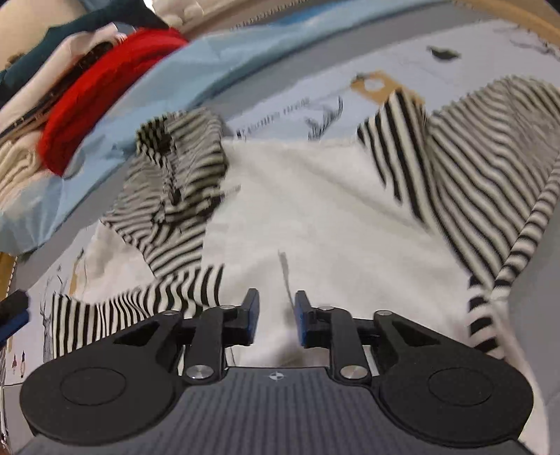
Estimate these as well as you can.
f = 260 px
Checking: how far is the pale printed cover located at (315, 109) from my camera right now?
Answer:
33.5 cm
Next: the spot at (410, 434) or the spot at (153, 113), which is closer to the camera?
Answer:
the spot at (410, 434)
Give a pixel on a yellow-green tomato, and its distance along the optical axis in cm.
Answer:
I can't spot any yellow-green tomato.
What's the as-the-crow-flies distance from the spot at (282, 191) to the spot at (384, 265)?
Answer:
13.3 cm
